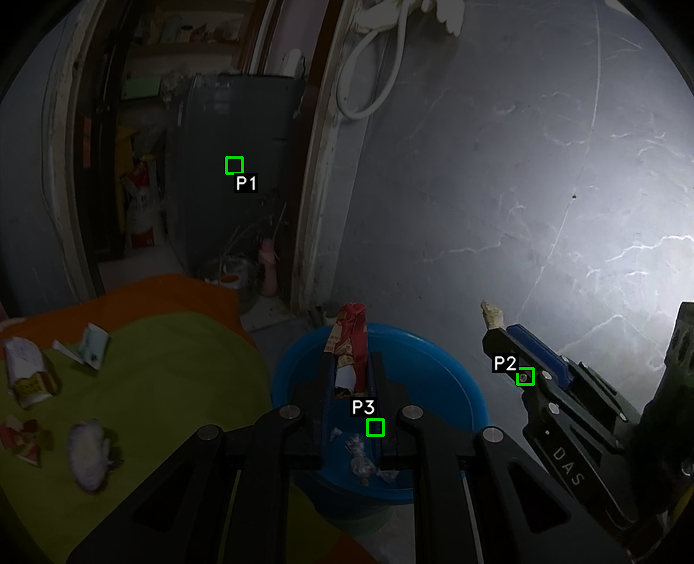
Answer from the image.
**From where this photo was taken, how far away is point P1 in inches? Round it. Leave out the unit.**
34

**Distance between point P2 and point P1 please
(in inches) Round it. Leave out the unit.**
42

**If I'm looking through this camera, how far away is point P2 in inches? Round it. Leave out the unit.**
4

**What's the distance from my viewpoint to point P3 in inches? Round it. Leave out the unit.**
3

